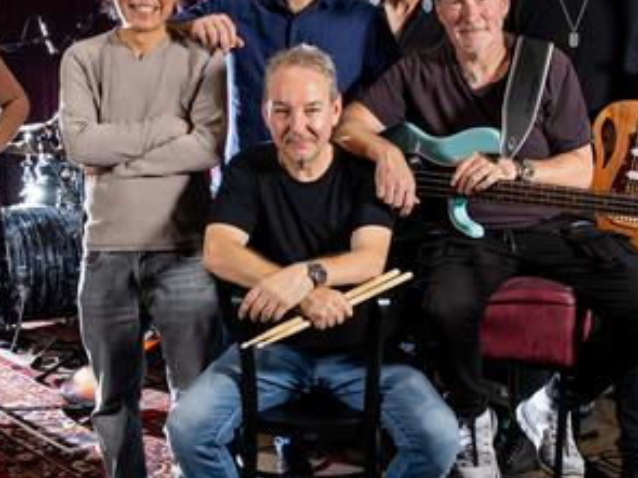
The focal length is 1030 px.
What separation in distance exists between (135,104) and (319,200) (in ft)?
1.90

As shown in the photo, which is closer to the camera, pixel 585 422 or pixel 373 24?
pixel 373 24

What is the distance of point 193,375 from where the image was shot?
2822mm

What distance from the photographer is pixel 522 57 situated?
2870mm

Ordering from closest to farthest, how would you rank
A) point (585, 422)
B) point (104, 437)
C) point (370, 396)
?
point (370, 396)
point (104, 437)
point (585, 422)

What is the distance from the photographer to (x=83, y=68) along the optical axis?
2754mm

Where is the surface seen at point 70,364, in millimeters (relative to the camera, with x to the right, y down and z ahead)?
(-1161, 585, 4740)

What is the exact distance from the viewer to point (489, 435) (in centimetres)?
333

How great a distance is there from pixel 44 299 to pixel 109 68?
8.74ft

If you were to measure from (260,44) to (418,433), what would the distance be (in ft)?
4.02

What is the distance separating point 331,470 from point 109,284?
3.77 ft

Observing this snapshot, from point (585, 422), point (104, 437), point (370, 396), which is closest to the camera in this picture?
point (370, 396)

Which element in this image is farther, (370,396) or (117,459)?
(117,459)

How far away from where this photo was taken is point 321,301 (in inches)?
97.0

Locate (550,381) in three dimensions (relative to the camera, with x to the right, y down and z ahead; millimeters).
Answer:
(797, 494, 3649)

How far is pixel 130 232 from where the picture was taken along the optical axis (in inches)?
108

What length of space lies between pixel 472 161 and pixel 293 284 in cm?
64

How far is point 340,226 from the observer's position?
264 cm

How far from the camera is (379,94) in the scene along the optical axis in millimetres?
2937

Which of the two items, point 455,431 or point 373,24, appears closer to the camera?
point 455,431

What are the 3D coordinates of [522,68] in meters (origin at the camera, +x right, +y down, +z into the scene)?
(0.55, -0.47, 2.86)

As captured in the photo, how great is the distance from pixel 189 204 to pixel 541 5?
1366mm

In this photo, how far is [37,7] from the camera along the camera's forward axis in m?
7.44
